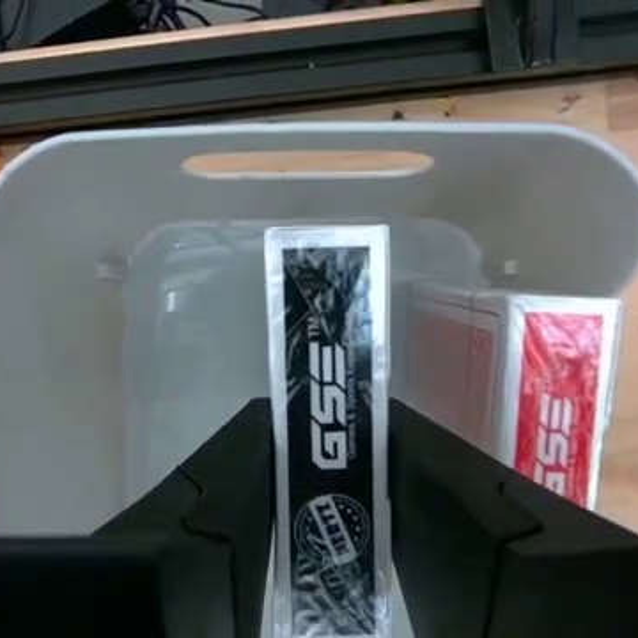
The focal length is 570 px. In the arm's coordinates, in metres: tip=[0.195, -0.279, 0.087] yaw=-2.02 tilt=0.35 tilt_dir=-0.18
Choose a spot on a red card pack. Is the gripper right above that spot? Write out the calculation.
Red card pack: at (546, 417)
Spot straight below the gripper: (321, 418)
Error right in the image ≈ 0.040 m
Error up in the image ≈ 0.002 m
Image right, in the arm's axes = (cos(yaw), sin(yaw)) = (cos(-2.02), sin(-2.02)) = (-0.434, -0.901)
Image up, in the arm's axes = (-sin(yaw), cos(yaw)) = (0.901, -0.434)
Move = error right × image right + error up × image up = 0.040 × (-0.434, -0.901) + 0.002 × (0.901, -0.434) = (-0.016, -0.037) m
Goal = tip + move = (0.195, -0.279) + (-0.016, -0.037) = (0.179, -0.316) m
Distance to move = √((-0.016)² + (-0.037)²) = 0.040 m
Lined up (within 0.02 m)? 0.040 ≥ 0.02, so no
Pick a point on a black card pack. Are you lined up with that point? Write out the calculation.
Black card pack: at (330, 426)
Spot straight below the gripper: (321, 418)
Error right in the image ≈ 0.001 m
Error up in the image ≈ 0.003 m
Image right, in the arm's axes = (cos(yaw), sin(yaw)) = (cos(-2.02), sin(-2.02)) = (-0.434, -0.901)
Image up, in the arm's axes = (-sin(yaw), cos(yaw)) = (0.901, -0.434)
Move = error right × image right + error up × image up = 0.001 × (-0.434, -0.901) + 0.003 × (0.901, -0.434) = (0.002, -0.002) m
Goal = tip + move = (0.195, -0.279) + (0.002, -0.002) = (0.197, -0.281) m
Distance to move = √(0.002² + (-0.002)²) = 0.003 m
Lined up (within 0.02 m)? 0.003 < 0.02, so yes
